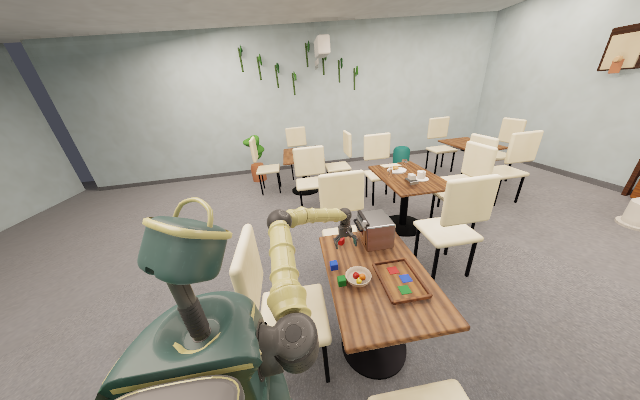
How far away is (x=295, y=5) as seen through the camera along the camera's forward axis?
12.375 ft

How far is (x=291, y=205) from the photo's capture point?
4.035m

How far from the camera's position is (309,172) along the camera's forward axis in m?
3.342

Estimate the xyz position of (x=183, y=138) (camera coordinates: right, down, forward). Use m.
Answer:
(-3.167, -1.427, 5.357)

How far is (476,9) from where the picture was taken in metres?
4.892

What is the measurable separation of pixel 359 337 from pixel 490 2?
6464mm

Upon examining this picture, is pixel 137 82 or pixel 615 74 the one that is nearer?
pixel 615 74

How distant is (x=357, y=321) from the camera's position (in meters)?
1.138

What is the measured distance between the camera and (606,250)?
2463 millimetres

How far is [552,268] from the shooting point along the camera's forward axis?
229.8cm

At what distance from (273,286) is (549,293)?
8.502 ft

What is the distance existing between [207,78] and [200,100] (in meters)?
0.489

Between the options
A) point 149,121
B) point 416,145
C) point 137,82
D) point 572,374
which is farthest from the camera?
point 416,145

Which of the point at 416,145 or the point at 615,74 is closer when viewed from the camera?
the point at 615,74

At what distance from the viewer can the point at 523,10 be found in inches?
181.63

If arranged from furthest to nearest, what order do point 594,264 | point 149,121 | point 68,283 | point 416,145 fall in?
point 416,145
point 149,121
point 68,283
point 594,264

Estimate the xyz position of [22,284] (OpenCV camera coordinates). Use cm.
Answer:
(-348.9, 99.1, 270.7)

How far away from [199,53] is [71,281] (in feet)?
14.658

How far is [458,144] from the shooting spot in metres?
3.998

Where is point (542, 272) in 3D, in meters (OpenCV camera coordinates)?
(2.180, 0.710, 2.262)

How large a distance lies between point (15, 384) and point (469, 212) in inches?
145.62

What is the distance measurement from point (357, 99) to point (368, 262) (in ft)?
16.172

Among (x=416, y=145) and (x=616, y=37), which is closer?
(x=616, y=37)
